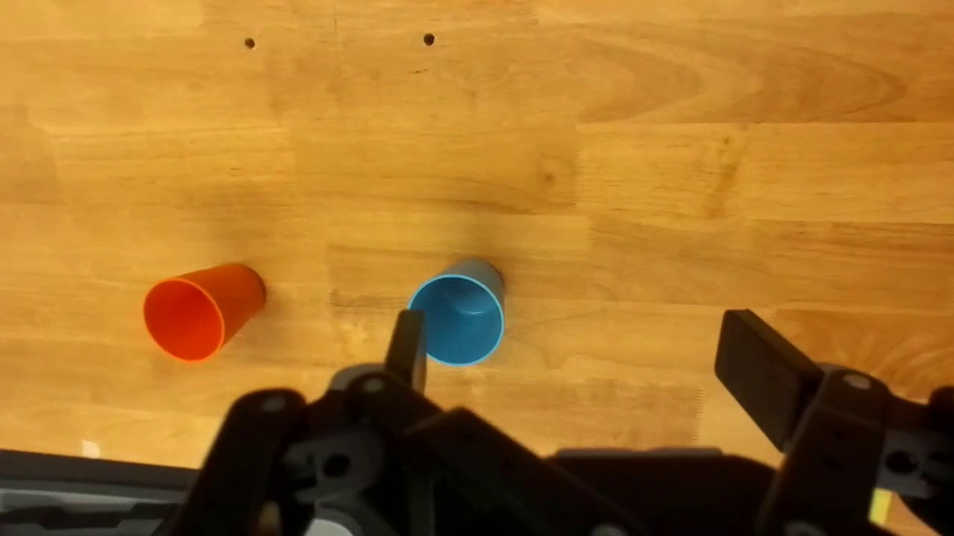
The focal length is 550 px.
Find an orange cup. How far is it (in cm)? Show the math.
Position in the image: (200, 317)
Edges: (195, 272), (217, 349)
Size in the image = √((217 - 195)² + (349 - 272)²) = 80 px
Physical size ≈ 7.3 cm
Distance = focal length · physical size / size in the image = 550 · 7.3 / 80 = 50.2 cm
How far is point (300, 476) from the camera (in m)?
0.108
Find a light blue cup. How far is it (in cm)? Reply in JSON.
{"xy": [458, 298], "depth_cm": 50.6}
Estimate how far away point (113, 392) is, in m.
0.617
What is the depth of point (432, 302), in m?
0.480
